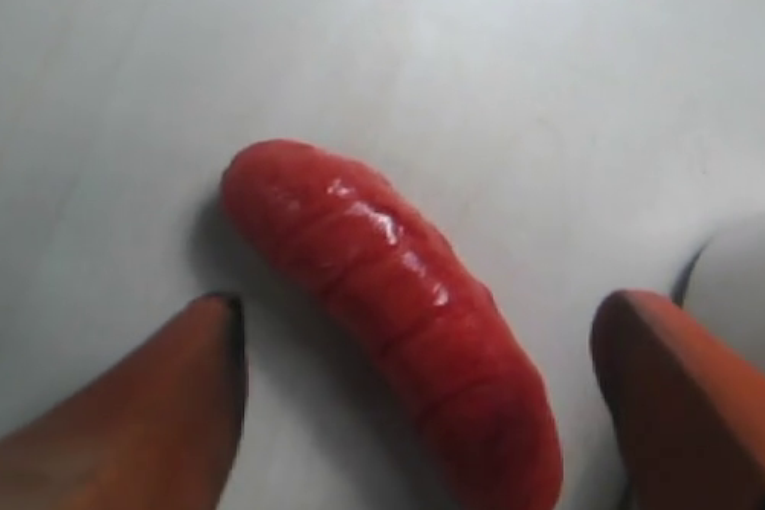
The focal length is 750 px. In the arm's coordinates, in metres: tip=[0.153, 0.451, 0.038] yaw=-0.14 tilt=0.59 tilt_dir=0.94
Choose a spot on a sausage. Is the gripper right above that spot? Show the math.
Sausage: pixel (322, 216)
Where the gripper would land: (397, 333)
Gap right in the picture ≈ -0.014 m
Gap up in the picture ≈ 0.022 m
Picture right, in the arm's axes = (cos(yaw), sin(yaw)) = (cos(-0.14), sin(-0.14)) = (0.990, -0.140)
Picture up, in the arm's axes = (-sin(yaw), cos(yaw)) = (0.140, 0.990)
Move = gap right · picture right + gap up · picture up = -0.014 · (0.990, -0.140) + 0.022 · (0.140, 0.990) = (-0.011, 0.024) m
Goal = tip + move = (0.153, 0.451) + (-0.011, 0.024) = (0.142, 0.475) m
Distance to move = √((-0.011)² + 0.024²) = 0.026 m
Lined up (within 0.02 m)? 0.026 ≥ 0.02, so no
